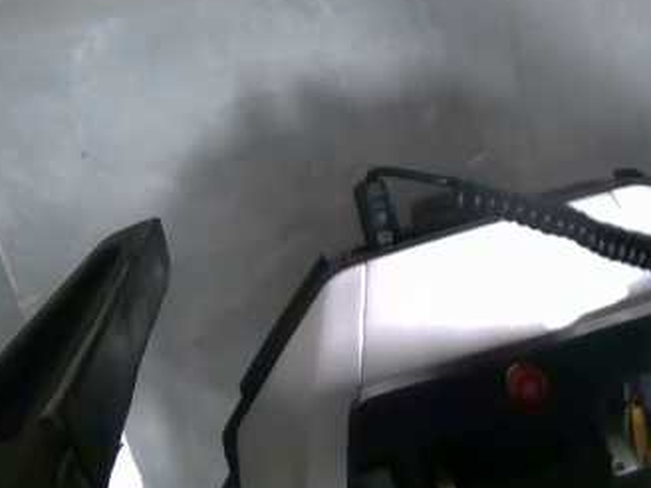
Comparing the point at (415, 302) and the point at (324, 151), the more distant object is the point at (324, 151).
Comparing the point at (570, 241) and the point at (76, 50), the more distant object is the point at (76, 50).
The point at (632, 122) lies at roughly 66.3 centimetres from the camera.
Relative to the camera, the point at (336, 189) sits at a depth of 66.6 centimetres.
